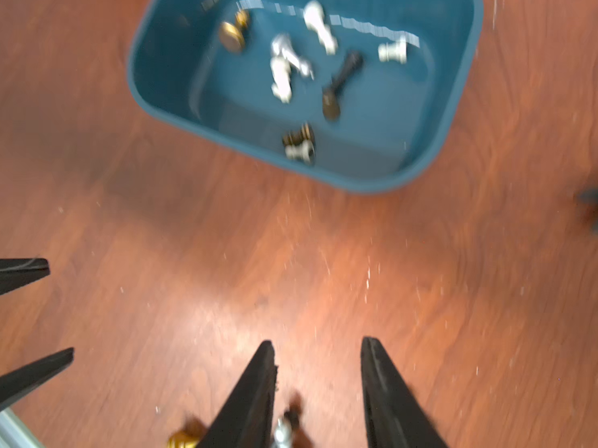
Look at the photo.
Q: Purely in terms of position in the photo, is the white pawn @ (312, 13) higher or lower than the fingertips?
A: In the photo, the white pawn @ (312, 13) appears higher than the fingertips.
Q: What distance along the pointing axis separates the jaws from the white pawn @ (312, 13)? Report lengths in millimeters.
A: The axial distance from the jaws to the white pawn @ (312, 13) is 230 millimeters.
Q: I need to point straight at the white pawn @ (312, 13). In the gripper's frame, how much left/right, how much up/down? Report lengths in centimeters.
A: The sideways and vertical offset from the gripper's axis to the white pawn @ (312, 13) is 1.2 centimeters left and 12.3 centimeters up.
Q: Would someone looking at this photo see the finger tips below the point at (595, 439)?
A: No.
